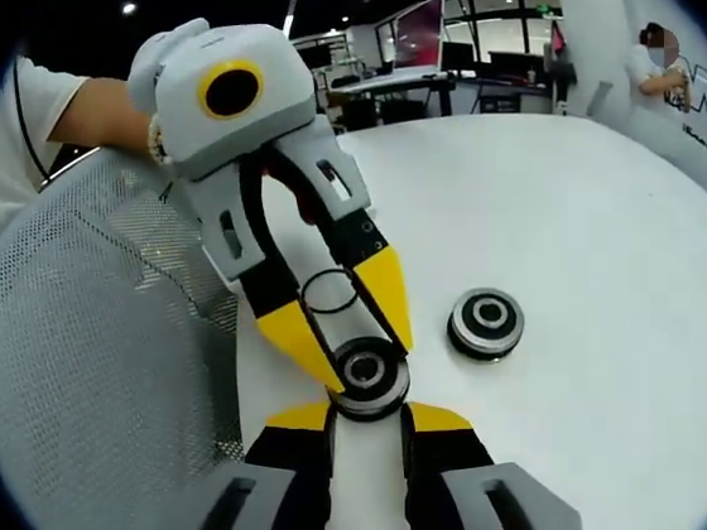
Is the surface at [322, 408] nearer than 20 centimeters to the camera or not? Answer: yep
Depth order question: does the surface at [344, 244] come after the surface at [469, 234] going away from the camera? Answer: nope
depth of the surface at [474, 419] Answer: 11 centimeters
